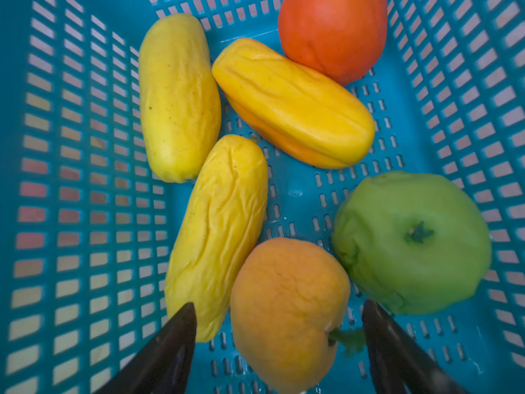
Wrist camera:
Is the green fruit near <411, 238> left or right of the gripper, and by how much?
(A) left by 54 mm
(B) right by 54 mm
(B)
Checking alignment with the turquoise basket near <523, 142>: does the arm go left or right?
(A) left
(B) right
(B)
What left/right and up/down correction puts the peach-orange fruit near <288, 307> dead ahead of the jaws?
Right by 4 mm and up by 8 mm.
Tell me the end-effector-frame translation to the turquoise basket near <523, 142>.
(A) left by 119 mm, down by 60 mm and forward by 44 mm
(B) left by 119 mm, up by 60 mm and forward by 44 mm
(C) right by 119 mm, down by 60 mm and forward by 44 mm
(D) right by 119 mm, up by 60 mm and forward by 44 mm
(D)
